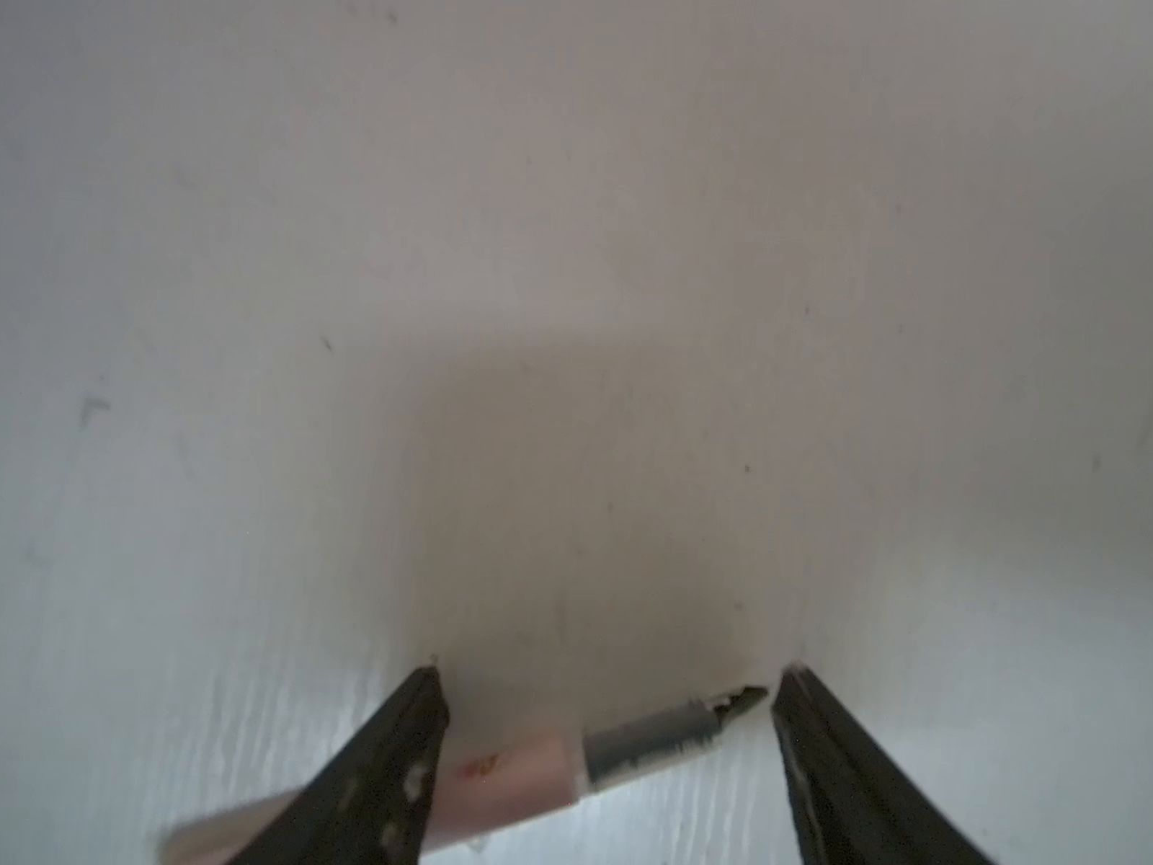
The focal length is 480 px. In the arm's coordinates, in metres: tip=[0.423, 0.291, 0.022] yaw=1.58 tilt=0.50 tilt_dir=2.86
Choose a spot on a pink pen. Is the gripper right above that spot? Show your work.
Pink pen: pixel (530, 779)
Spot straight below the gripper: (601, 673)
Gap right in the picture ≈ -0.015 m
Gap up in the picture ≈ -0.018 m
Picture right, in the arm's axes = (cos(yaw), sin(yaw)) = (cos(1.58), sin(1.58)) = (-0.009, 1.000)
Picture up, in the arm's axes = (-sin(yaw), cos(yaw)) = (-1.000, -0.009)
Move = gap right × picture right + gap up × picture up = -0.015 × (-0.009, 1.000) + (-0.018) × (-1.000, -0.009) = (0.018, -0.015) m
Target = tip + move = (0.423, 0.291) + (0.018, -0.015) = (0.441, 0.276) m
Length of the move = √(0.018² + (-0.015)²) = 0.023 m
Lined up (within 0.02 m)? 0.023 ≥ 0.02, so no
